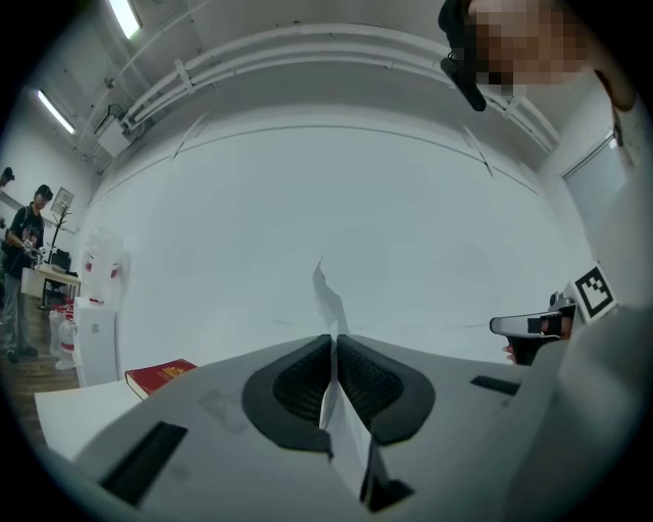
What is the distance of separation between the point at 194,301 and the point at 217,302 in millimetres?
128

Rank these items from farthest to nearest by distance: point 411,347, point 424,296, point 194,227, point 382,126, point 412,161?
point 382,126 → point 412,161 → point 194,227 → point 424,296 → point 411,347

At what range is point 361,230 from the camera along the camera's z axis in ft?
1.912

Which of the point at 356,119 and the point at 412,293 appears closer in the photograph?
the point at 412,293

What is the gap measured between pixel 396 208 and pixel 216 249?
0.785m

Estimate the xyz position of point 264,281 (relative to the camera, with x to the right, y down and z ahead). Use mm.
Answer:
(-231, 80, 529)

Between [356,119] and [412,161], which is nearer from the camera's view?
[412,161]

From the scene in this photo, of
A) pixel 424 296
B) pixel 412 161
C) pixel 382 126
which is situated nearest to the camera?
pixel 424 296

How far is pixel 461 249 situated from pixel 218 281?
40.63 inches

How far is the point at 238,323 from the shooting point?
0.486 metres

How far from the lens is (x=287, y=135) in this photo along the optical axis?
0.770 metres

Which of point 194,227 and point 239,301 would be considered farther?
point 194,227

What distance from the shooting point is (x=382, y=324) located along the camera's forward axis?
0.483m

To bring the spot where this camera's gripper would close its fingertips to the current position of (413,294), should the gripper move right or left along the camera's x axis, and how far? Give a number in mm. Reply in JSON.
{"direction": "right", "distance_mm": 300}

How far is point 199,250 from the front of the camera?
1.859 feet

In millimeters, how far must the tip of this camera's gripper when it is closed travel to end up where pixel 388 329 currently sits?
454

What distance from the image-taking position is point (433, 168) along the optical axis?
696 mm

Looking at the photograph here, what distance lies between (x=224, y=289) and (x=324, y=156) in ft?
2.526

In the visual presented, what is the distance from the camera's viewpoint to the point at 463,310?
48.6 cm

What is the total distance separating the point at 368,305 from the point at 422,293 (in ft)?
0.702

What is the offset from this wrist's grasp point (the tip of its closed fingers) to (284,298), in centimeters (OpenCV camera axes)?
(-16.2, 8.0, 40.3)

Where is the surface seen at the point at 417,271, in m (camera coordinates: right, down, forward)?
(0.337, 0.045, 0.535)

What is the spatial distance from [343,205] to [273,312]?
49.3 centimetres

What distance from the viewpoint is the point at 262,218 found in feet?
1.978

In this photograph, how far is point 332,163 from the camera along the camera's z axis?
2.259 feet

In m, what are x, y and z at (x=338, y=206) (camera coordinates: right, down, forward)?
(0.039, -0.221, 0.615)

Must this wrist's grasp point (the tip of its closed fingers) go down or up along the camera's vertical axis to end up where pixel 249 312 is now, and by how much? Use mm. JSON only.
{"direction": "down", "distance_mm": 134}
